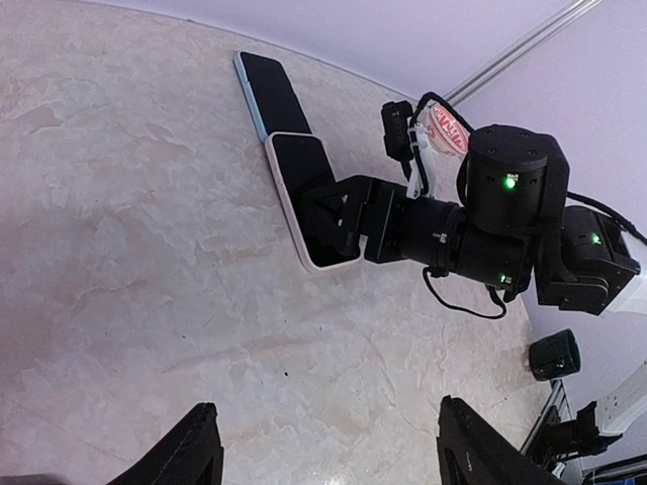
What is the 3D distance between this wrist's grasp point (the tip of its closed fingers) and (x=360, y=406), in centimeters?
23.3

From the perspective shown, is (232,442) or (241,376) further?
(241,376)

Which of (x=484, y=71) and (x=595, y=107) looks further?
(x=484, y=71)

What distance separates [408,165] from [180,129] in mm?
215

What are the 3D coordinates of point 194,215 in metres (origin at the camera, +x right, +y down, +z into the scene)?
(-0.107, -0.023, 0.282)

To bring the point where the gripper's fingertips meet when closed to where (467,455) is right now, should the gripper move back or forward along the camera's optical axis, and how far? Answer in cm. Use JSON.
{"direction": "back", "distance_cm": 2.3}

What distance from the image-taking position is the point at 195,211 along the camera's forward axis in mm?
284

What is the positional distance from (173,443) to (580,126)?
85.9 cm

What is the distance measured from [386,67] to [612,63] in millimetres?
518

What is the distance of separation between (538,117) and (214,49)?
0.694 m

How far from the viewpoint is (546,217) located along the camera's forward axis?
0.215 metres

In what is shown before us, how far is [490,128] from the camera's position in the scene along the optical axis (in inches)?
8.50

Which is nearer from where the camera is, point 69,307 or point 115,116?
point 69,307

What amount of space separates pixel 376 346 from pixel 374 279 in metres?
0.077

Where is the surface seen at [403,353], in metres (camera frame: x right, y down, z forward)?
(0.086, 0.119, 0.370)

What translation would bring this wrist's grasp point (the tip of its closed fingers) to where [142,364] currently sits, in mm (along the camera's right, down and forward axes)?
(-122, 29, 112)

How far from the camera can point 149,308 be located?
22.6cm

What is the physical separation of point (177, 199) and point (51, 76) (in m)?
0.177

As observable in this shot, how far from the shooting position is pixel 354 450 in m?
0.278

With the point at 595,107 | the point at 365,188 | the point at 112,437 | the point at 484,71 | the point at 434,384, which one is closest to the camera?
the point at 112,437

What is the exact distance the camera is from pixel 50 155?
0.702ft

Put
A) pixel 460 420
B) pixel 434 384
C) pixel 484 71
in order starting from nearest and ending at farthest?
1. pixel 460 420
2. pixel 434 384
3. pixel 484 71

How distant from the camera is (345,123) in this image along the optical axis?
49.9cm

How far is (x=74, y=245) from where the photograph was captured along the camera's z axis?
0.677 ft

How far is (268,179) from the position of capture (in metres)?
0.353

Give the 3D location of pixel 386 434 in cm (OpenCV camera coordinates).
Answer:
(5.9, 18.4, 30.6)

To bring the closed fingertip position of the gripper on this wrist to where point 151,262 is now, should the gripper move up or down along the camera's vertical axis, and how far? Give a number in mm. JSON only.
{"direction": "up", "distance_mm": 37}
